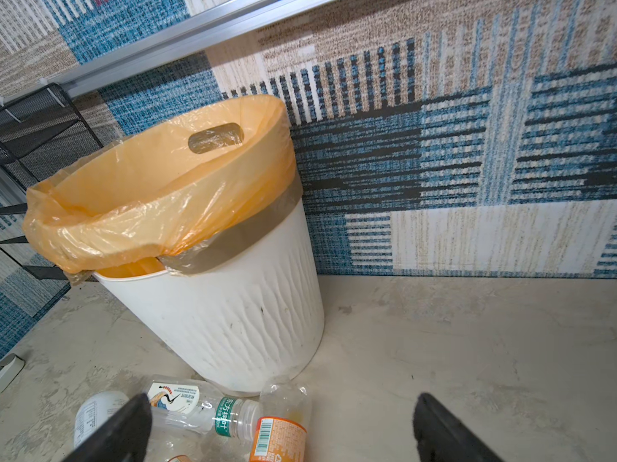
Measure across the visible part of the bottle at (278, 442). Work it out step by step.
True size: about 5.2 cm
Opposite edges: (254, 440), (304, 445)
Size in the image = sqrt((304 - 254)^2 + (445 - 440)^2) = 50 px
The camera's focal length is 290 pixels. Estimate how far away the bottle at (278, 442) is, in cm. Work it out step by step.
Depth = focal length * true size / size in the image = 290 * 5.2 / 50 = 30.2 cm
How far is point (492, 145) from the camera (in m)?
0.336
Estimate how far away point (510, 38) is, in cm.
27.4
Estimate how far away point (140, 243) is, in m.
0.202
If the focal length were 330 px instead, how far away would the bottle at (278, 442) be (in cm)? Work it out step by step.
Depth = focal length * true size / size in the image = 330 * 5.2 / 50 = 34.3 cm
